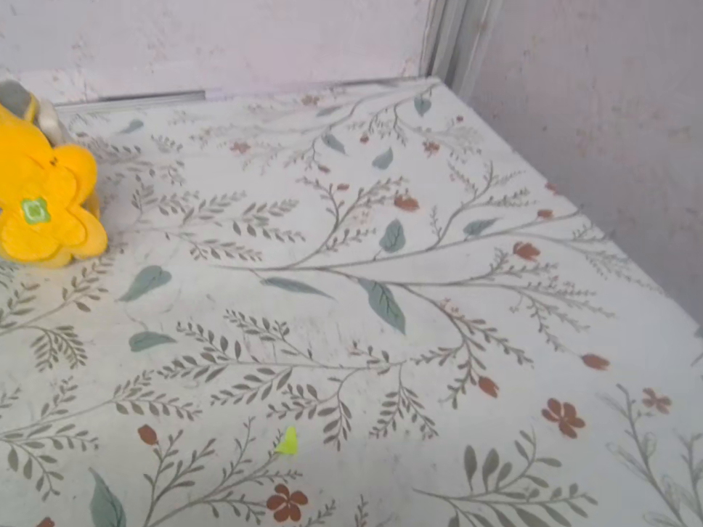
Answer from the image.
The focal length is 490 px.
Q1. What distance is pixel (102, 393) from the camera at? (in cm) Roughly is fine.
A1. 20cm

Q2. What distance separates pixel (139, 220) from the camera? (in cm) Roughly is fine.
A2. 29cm

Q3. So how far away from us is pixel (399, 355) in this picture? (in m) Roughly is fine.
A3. 0.25m

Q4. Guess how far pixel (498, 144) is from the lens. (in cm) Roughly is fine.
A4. 40cm

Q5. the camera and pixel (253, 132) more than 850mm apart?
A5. No

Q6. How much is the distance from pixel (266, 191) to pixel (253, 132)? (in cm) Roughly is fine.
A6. 7cm

